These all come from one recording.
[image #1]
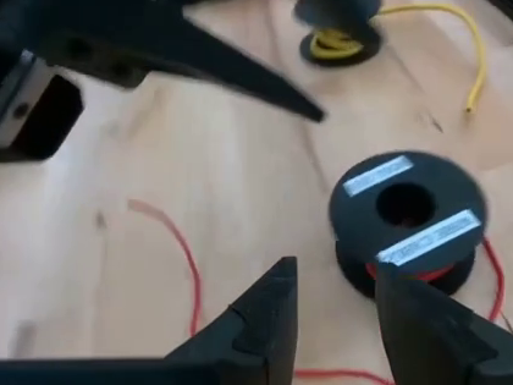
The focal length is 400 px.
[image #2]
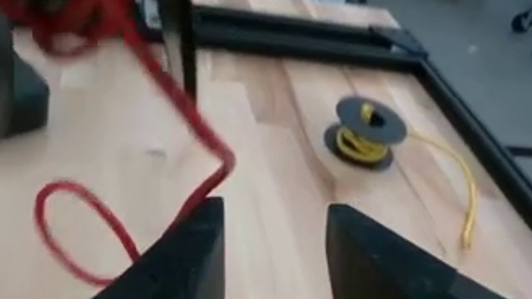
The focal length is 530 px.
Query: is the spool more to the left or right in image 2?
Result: right
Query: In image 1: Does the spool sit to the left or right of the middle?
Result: right
